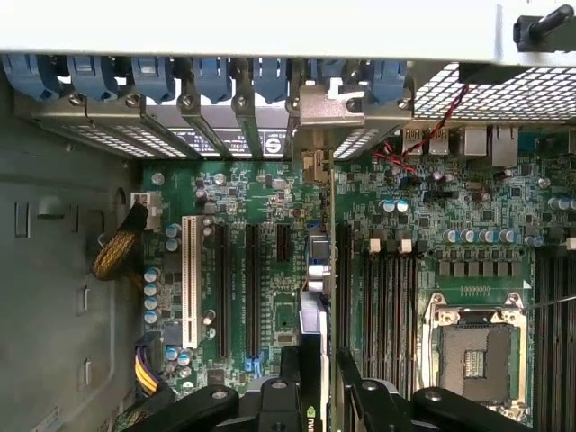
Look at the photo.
Operator: How far away does point (481,325) sit from the point where this was shot?
Robot: 9.7 in
Operator: How far away does point (290,378) sit from the point where this was shot?
Robot: 4.1 in
Operator: Compare the depth of point (234,300) and point (60,179); which is closer to the camera?
Robot: point (60,179)
